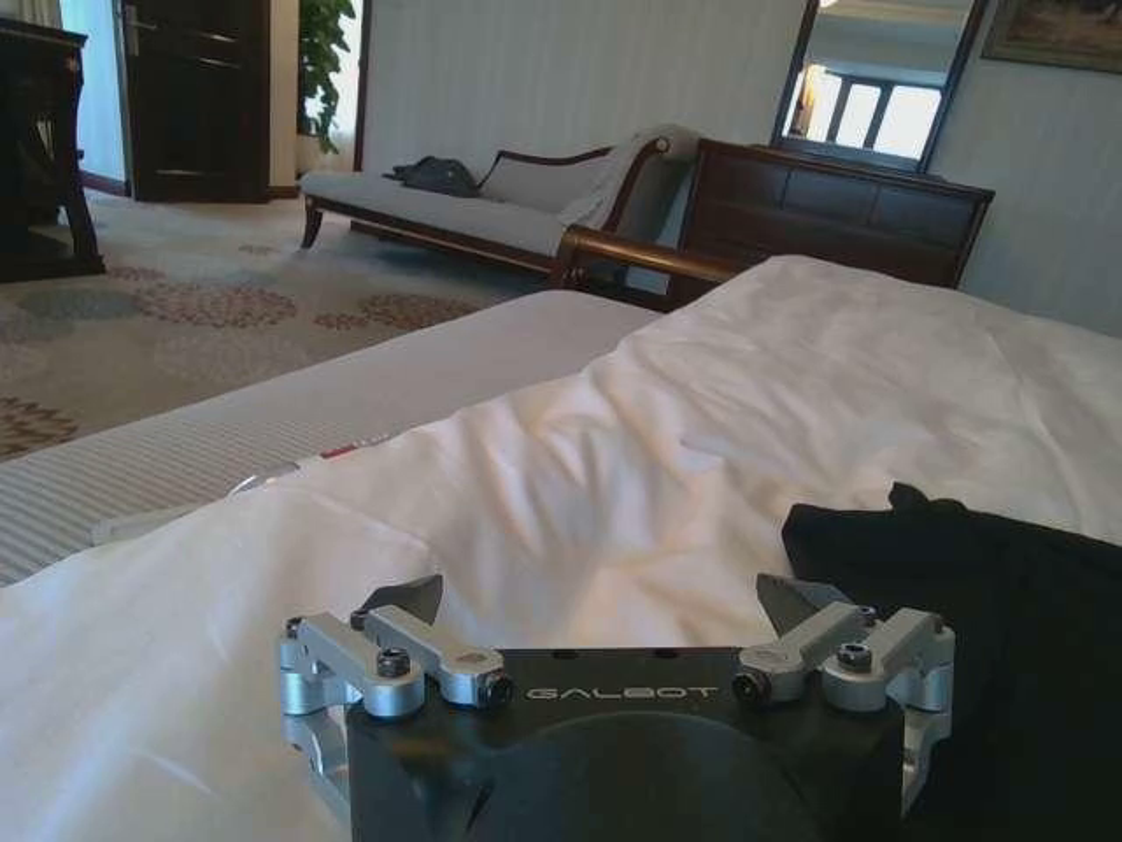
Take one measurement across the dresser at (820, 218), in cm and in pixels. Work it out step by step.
Physical size ≈ 108.8 cm
Edges: (689, 195), (972, 246)
Apparent size = √((972 - 689)² + (246 - 195)²) = 288 px
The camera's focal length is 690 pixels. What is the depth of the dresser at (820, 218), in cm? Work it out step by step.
Distance from the camera = focal length · physical size / apparent size = 690 · 108.8 / 288 = 260.7 cm
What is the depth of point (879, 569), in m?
0.320
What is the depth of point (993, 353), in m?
0.853
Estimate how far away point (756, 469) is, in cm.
47.0
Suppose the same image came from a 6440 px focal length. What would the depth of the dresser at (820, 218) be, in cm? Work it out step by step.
Distance from the camera = focal length · physical size / apparent size = 6440 · 108.8 / 288 = 2432.9 cm
